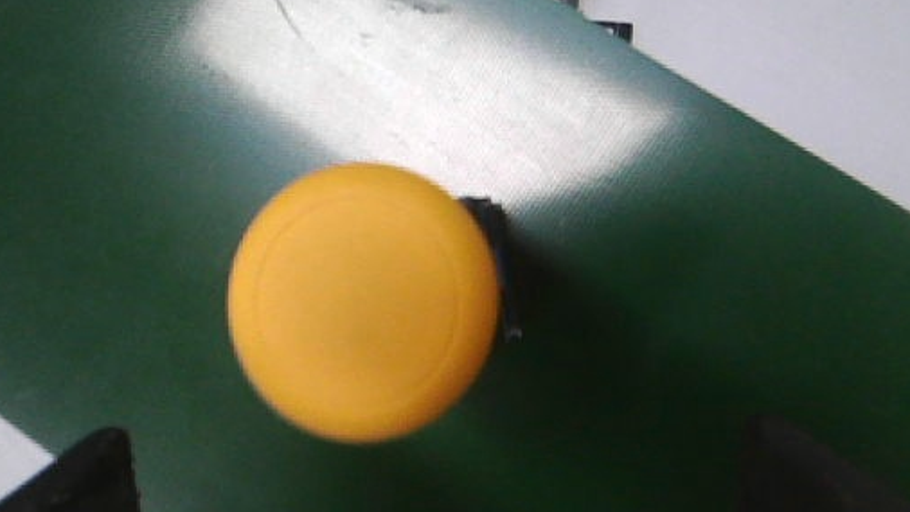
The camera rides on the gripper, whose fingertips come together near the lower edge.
in-plane offset from the tool axis to the yellow button: 0.4 inches left and 1.2 inches up
